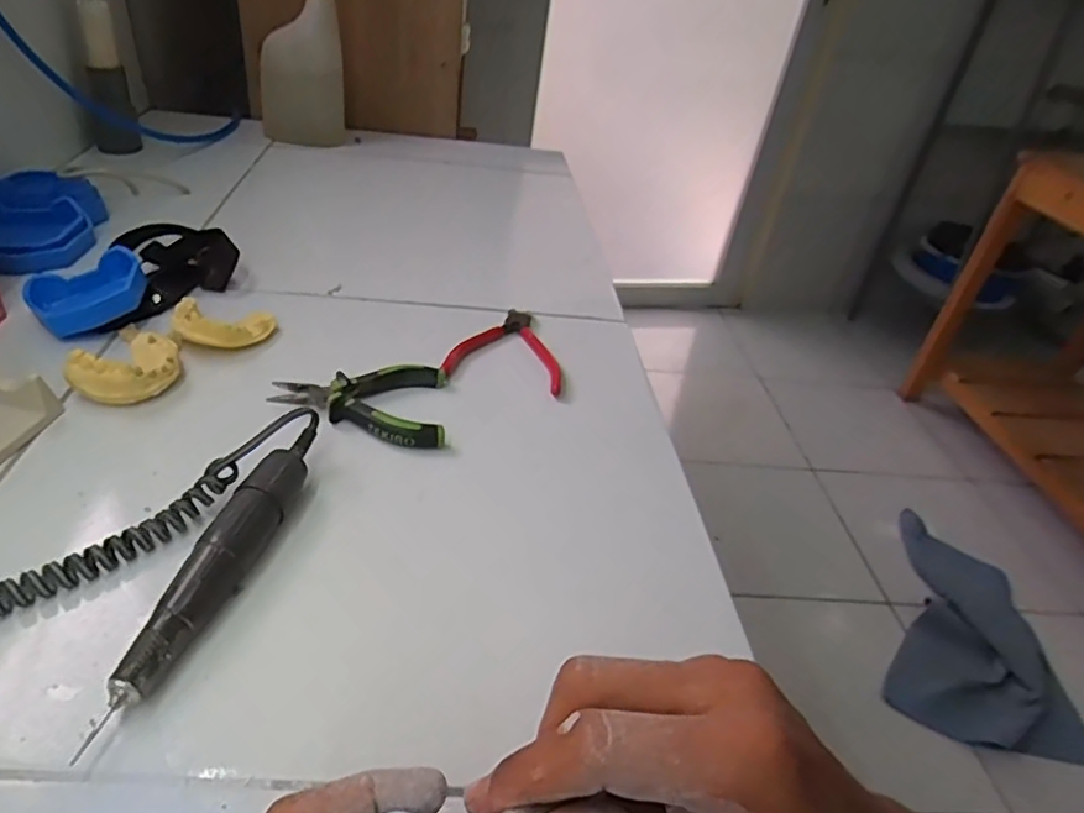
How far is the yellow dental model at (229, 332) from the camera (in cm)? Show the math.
Edges: (172, 315), (273, 334)
True size parallel to the image plane ≈ 7.7 cm
Apparent size = √((273 − 172)² + (334 − 315)²) = 103 px
Focal length ≈ 700 px
Distance = focal length × true size ÷ apparent size = 700 × 7.7 ÷ 103 = 52.3 cm
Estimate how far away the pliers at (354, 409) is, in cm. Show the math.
Edges: (272, 382), (445, 382)
True size parallel to the image plane ≈ 11.6 cm
Apparent size = 445 − 272 = 173 px
Distance = focal length × true size ÷ apparent size = 700 × 11.6 ÷ 173 = 46.9 cm
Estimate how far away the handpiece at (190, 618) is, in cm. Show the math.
Edges: (283, 449), (77, 760)
True size parallel to the image plane ≈ 17.7 cm
Apparent size = √((283 − 77)² + (760 − 449)²) = 373 px
Distance = focal length × true size ÷ apparent size = 700 × 17.7 ÷ 373 = 33.2 cm
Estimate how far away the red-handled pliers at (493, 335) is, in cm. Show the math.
Edges: (439, 365), (563, 387)
True size parallel to the image plane ≈ 10.0 cm
Apparent size = √((563 − 439)² + (387 − 365)²) = 126 px
Distance = focal length × true size ÷ apparent size = 700 × 10.0 ÷ 126 = 55.6 cm
